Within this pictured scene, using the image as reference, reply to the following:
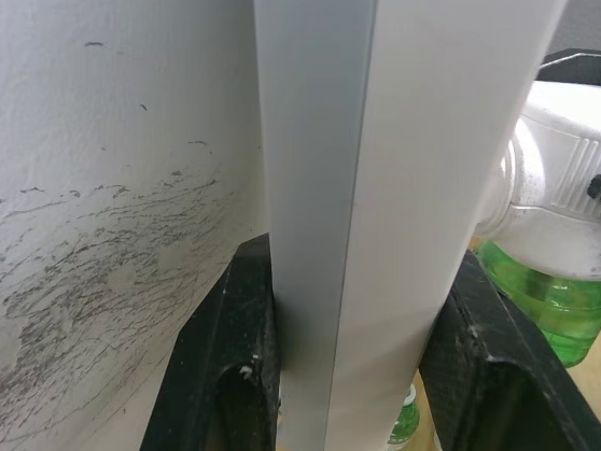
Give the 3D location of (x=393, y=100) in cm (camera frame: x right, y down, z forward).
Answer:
(1.0, -1.4, 4.8)

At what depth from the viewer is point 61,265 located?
0.347ft

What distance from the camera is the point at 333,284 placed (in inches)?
2.40

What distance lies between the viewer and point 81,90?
0.298 ft

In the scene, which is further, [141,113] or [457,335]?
[141,113]

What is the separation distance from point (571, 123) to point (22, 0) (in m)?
0.105

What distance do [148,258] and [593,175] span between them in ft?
0.396

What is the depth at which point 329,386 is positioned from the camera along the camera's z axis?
77 millimetres

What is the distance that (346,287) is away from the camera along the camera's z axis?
0.060 m

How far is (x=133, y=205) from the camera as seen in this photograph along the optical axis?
11.9cm

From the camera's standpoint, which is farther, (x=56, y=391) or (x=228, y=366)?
(x=56, y=391)

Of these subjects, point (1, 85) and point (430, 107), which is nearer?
point (430, 107)

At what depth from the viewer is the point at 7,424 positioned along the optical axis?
0.374 feet

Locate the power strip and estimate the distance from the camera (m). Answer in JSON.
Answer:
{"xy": [394, 171], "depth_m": 0.052}

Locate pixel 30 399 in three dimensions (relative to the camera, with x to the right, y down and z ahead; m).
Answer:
(-0.073, 0.047, 0.118)

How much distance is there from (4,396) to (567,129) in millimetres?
143

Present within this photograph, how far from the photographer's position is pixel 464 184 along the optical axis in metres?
0.054
